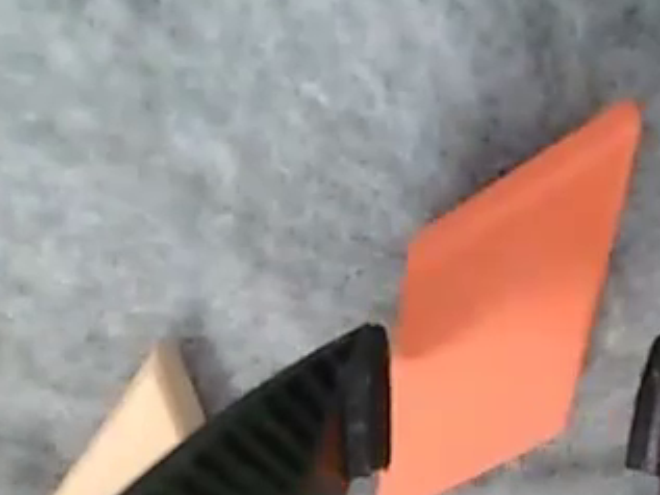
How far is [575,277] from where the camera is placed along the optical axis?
4.61 inches

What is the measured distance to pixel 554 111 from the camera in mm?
118

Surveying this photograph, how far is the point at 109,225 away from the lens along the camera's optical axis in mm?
139

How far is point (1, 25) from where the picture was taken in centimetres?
12.5

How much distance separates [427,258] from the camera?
0.401 feet

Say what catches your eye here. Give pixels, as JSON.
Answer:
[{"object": "orange parallelogram", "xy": [504, 304]}]

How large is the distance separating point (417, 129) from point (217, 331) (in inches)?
1.82

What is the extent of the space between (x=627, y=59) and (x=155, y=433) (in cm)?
9.0

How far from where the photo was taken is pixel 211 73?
0.124 m

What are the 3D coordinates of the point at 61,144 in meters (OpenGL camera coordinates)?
(-0.036, 0.014, -0.133)

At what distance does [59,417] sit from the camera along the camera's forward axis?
0.528ft

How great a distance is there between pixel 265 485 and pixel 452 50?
0.056 metres

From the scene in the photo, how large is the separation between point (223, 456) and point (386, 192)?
0.144ft

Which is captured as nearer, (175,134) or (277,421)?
(277,421)

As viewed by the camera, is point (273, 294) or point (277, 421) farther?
point (273, 294)

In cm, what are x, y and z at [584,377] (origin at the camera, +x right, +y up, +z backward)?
(3.8, -2.0, -14.0)

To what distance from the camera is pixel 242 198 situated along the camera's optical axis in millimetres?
133

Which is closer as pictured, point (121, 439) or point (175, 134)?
point (175, 134)
